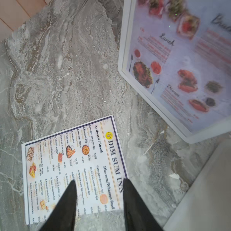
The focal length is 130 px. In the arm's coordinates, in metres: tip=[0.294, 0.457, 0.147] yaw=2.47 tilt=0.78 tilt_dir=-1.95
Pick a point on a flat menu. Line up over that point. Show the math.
Flat menu: pixel (75, 159)
Going straight down, the gripper lands at: (122, 168)
Offset right in the image ≈ -0.086 m
Offset up in the image ≈ 0.012 m
Image right, in the arm's axes = (cos(yaw), sin(yaw)) = (cos(2.47), sin(2.47)) = (-0.783, 0.622)
Image up, in the arm's axes = (-sin(yaw), cos(yaw)) = (-0.622, -0.783)
Move = offset right · image right + offset up · image up = -0.086 · (-0.783, 0.622) + 0.012 · (-0.622, -0.783) = (0.060, -0.063) m
Goal = tip + move = (0.294, 0.457) + (0.060, -0.063) = (0.354, 0.394) m
Length of the move = √(0.060² + (-0.063)²) = 0.087 m
Already lined up (within 0.02 m)? 0.087 ≥ 0.02, so no
